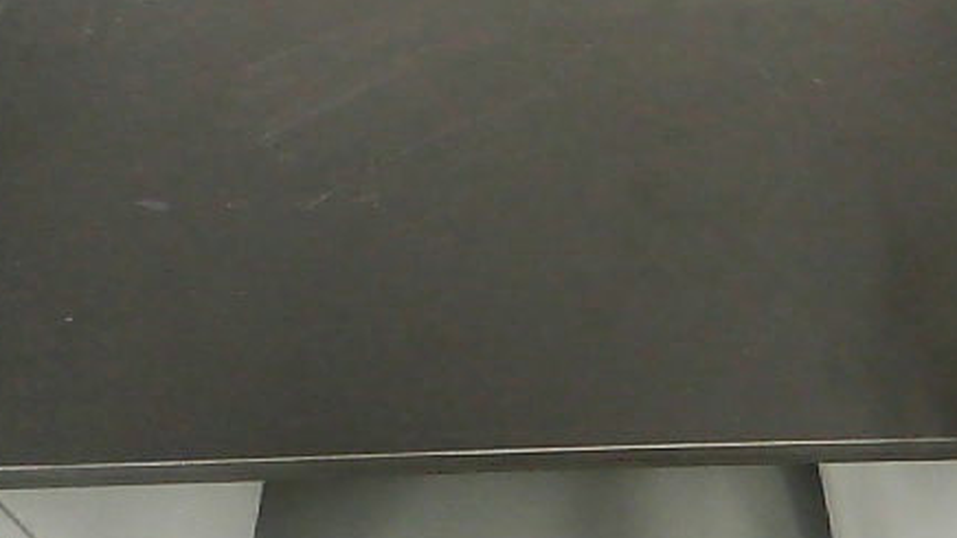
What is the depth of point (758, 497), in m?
1.353
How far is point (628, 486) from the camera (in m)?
1.368
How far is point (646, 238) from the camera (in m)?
0.654
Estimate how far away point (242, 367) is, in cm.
59.7
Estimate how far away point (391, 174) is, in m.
0.683
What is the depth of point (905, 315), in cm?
61.7
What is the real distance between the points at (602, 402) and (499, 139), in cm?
20.3
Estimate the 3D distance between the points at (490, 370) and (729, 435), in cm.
13.4
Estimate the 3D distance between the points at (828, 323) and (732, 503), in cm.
80.0
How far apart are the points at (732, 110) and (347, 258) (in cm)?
26.8
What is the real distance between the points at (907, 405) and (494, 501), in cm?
87.1
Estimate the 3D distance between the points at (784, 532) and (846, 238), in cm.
78.3
